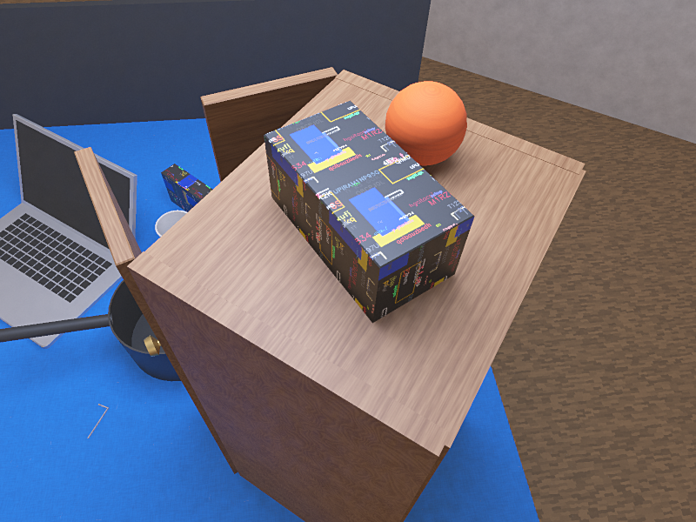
please estimate depth for the box near [365, 207]
Give it in inches. Use a full sentence.
=> Looking through the camera, the box near [365, 207] is about 12.7 inches away.
What's the range from the camera to the ball near [427, 122], in inches? Use a full sentence.
=> Seen from the camera, the ball near [427, 122] lies at a depth of 15.4 inches.
The laptop near [56, 233] — depth, in inches? Use a full sentence.
=> The laptop near [56, 233] lies at roughly 43.6 inches from the camera.
how far away is the point at [43, 284] from the camera in this shot
Give it in inches. Use a full sentence.
=> The distance from the camera to the point at [43, 284] is 40.5 inches.
Estimate the real-world distance between the laptop near [56, 233] and the box near [365, 207]. Give it in inches. Use a full sentence.
=> The distance of the laptop near [56, 233] from the box near [365, 207] is about 39.8 inches.
Let me know whether the point at [89, 203] is farther from the camera than 20 inches. True or false?
=> True
